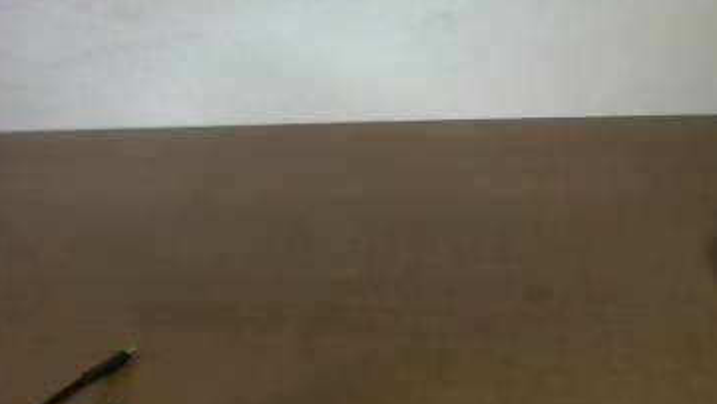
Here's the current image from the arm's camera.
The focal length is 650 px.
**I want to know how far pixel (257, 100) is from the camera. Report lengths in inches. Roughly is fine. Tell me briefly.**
The distance between the lens and pixel (257, 100) is 26 in.

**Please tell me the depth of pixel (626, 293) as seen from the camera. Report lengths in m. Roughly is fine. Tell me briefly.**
Pixel (626, 293) sits 0.37 m from the camera.

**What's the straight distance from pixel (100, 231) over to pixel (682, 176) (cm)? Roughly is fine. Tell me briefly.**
As the crow flies, pixel (100, 231) to pixel (682, 176) is 45 cm.

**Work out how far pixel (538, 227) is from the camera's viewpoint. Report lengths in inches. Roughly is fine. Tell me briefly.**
Pixel (538, 227) sits 17 in from the camera.

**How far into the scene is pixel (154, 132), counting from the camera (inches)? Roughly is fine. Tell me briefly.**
The camera sees pixel (154, 132) at a depth of 28 in.

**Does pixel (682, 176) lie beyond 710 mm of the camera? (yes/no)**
No.

